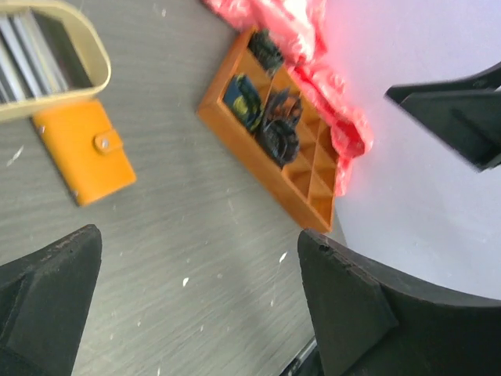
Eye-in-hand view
Hit the orange leather-like card holder near (x=82, y=140) from its right side, as seen in the image: would it move toward the picture's middle?

No.

Should a person facing the camera turn right to look at the orange leather-like card holder near (x=82, y=140)?

Yes.

